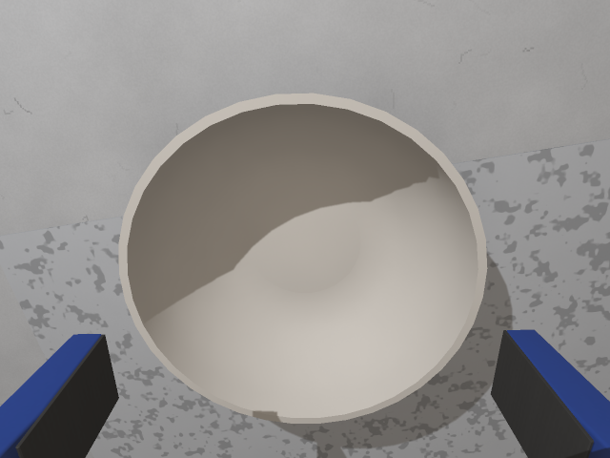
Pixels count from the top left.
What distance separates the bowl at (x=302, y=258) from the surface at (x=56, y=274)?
My estimate is 4.6 inches.

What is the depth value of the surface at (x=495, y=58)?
6.0 inches.

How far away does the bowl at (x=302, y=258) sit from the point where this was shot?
Depth: 7.0 inches.

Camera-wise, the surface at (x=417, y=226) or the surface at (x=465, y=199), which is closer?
Looks like the surface at (x=465, y=199).

